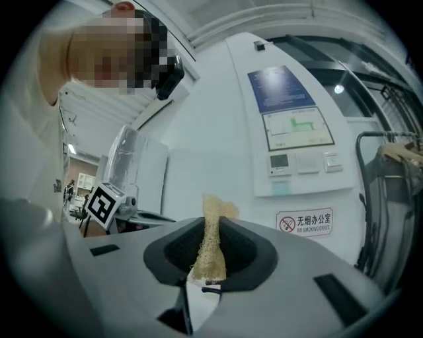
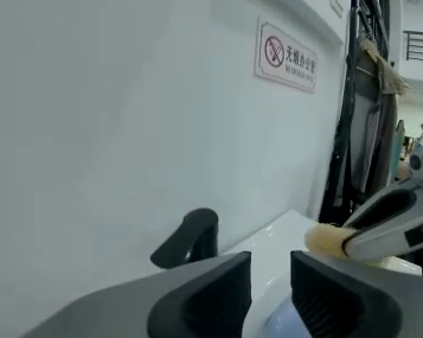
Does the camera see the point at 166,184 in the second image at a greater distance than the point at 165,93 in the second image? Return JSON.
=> {"estimate": true}
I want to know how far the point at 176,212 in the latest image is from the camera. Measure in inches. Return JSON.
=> {"estimate_in": 11.4}
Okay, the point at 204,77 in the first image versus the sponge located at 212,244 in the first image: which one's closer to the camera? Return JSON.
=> {"estimate": "sponge located at 212,244 in the first image"}
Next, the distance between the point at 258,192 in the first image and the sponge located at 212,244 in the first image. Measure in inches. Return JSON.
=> {"estimate_in": 12.6}
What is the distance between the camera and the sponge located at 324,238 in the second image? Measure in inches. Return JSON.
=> {"estimate_in": 5.9}
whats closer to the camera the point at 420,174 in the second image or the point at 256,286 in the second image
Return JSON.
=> {"estimate": "point at 420,174 in the second image"}
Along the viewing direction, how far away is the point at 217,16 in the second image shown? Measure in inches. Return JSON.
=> {"estimate_in": 9.0}
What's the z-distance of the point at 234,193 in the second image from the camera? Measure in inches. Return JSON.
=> {"estimate_in": 13.9}
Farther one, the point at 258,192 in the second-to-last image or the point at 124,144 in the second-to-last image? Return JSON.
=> {"estimate": "point at 124,144 in the second-to-last image"}
